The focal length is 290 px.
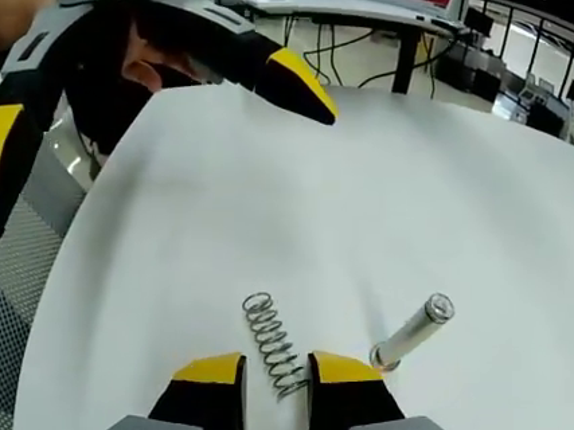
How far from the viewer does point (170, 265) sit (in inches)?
6.30

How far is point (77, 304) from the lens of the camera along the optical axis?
0.130 metres

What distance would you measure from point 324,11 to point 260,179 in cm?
20.4

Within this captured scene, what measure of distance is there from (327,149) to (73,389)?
0.904 ft

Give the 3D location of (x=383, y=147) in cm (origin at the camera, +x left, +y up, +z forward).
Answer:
(-10.4, 7.3, 28.8)

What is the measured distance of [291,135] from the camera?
0.288 m

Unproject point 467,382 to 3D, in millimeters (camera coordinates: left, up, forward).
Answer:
(-102, -89, 114)

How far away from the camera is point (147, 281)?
5.88 inches

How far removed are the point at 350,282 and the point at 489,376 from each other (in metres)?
0.109

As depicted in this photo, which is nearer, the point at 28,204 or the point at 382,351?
the point at 382,351

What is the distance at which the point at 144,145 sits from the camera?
0.263m

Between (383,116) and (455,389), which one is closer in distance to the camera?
(455,389)

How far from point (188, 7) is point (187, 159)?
0.144 meters

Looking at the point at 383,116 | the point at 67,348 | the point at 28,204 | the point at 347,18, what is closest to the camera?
the point at 67,348

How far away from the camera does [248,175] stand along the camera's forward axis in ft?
0.759

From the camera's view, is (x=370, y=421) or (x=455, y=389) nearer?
(x=370, y=421)

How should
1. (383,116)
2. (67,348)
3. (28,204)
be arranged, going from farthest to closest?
(383,116) > (28,204) > (67,348)

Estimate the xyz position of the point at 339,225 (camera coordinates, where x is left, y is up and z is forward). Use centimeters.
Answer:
(-3.6, -0.7, 19.6)

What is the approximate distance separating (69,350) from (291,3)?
1.138 feet

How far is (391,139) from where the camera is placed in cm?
30.4

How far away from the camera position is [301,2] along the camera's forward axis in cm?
24.5

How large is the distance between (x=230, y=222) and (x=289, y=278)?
0.059 meters

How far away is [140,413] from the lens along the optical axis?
0.311 feet
